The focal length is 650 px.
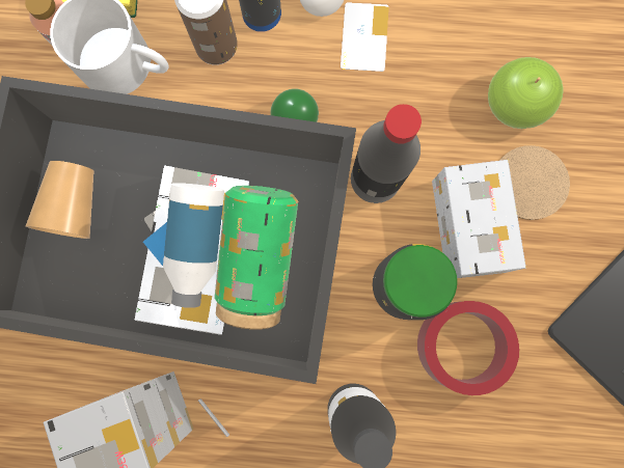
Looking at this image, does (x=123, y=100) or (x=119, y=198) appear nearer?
(x=123, y=100)

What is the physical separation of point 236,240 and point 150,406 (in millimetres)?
179

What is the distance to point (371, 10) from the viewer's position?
0.809 metres

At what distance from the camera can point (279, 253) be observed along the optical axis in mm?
656

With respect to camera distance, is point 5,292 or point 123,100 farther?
point 5,292

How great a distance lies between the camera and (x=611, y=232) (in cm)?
77.7

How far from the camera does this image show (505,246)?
70.0cm

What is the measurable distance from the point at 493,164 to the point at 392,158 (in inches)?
6.15

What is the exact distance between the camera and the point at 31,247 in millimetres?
768

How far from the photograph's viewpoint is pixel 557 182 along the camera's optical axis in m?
0.780

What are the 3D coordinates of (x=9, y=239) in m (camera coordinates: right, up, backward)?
(-0.346, -0.006, -0.726)

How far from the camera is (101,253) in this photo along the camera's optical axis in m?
0.767

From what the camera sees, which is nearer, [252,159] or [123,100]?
[123,100]

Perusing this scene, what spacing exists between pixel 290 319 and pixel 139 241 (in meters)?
0.203

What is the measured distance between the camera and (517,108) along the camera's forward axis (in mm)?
731

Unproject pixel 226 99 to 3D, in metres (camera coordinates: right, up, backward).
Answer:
(-0.105, 0.166, -0.795)

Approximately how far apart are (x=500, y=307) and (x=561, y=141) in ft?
0.692
